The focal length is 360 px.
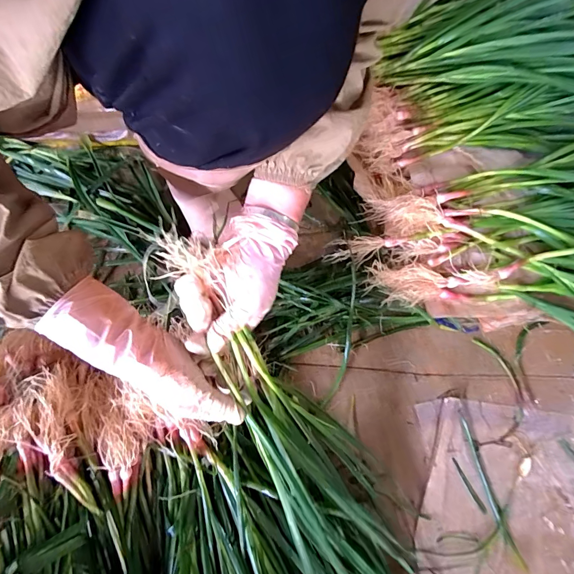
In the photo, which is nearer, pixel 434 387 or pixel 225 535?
pixel 225 535

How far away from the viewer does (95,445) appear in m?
0.460

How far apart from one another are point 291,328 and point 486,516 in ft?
1.293

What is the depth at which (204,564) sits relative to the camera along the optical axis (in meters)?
0.421

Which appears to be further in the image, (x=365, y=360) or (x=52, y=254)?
(x=365, y=360)

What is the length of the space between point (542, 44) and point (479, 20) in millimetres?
107

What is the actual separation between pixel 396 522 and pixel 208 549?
274mm

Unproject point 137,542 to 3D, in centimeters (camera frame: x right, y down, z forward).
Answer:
(-17.9, 30.5, 43.0)

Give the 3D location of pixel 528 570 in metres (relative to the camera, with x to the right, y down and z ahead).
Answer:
(0.336, 0.395, 0.507)

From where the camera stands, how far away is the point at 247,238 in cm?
35.7

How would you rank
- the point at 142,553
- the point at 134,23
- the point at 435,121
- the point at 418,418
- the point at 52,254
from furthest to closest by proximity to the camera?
the point at 435,121 → the point at 418,418 → the point at 142,553 → the point at 52,254 → the point at 134,23

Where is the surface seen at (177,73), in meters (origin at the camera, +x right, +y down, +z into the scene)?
(-0.049, -0.095, 0.162)

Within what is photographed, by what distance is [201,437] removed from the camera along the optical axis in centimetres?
45.3

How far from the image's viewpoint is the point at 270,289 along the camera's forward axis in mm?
363

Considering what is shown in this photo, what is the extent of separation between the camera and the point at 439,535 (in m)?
0.523

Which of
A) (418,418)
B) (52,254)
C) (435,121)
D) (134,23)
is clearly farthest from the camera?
(435,121)

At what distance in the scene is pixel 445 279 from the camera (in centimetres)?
56.3

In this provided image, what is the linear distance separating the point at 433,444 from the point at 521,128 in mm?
555

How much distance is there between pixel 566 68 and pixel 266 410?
73.0 centimetres

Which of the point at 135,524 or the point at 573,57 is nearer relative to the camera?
the point at 135,524

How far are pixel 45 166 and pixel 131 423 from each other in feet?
1.587

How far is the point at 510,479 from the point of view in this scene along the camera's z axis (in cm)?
54.3

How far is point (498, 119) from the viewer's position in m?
0.629
